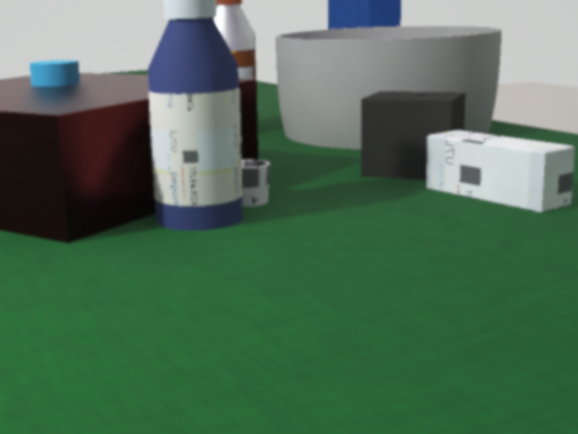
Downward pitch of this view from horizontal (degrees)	14°
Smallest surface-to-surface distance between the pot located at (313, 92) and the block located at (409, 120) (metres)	0.059 metres
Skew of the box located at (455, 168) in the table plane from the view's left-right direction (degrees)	51°
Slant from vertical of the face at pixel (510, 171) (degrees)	0°
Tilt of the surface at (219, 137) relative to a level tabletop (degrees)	90°
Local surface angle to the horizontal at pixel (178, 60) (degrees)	63°
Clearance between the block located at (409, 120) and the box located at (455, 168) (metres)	0.004 metres
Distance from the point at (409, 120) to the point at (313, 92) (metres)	0.154 metres
